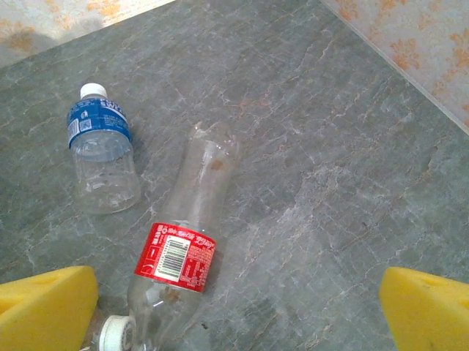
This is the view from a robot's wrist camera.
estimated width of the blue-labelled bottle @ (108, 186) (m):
0.058
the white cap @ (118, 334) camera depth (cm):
22.3
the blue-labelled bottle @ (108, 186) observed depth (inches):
10.8
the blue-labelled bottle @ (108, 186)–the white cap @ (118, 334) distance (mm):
129
